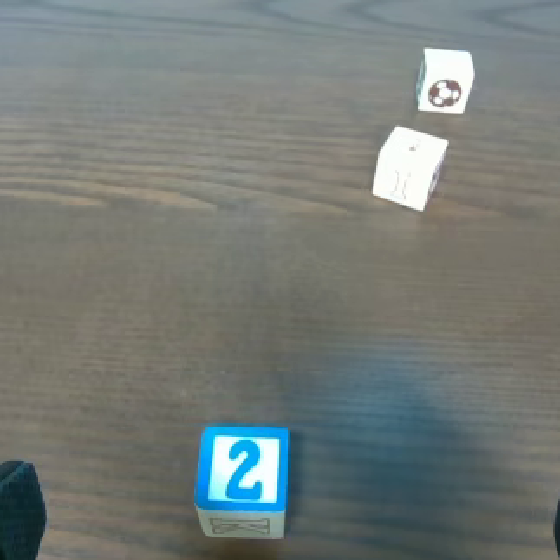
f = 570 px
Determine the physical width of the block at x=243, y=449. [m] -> 0.029
